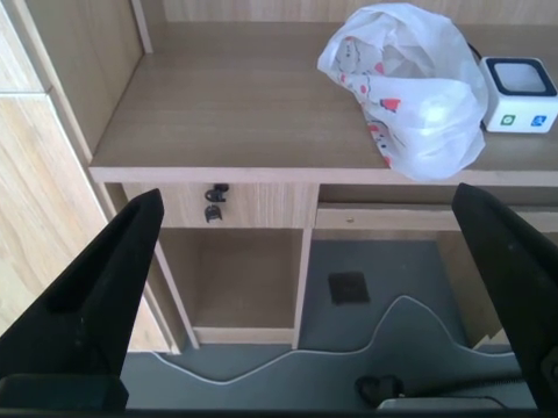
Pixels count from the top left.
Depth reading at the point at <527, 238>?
~10.1 centimetres

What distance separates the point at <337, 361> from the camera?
~100.5 centimetres

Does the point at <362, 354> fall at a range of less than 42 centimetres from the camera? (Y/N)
N

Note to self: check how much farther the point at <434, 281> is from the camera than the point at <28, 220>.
~59.9 centimetres

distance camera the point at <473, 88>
~53.1 centimetres

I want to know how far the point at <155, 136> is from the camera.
~54.4 centimetres

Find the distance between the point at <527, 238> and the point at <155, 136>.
~51.5 centimetres

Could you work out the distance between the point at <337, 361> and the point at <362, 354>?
~7.0 centimetres

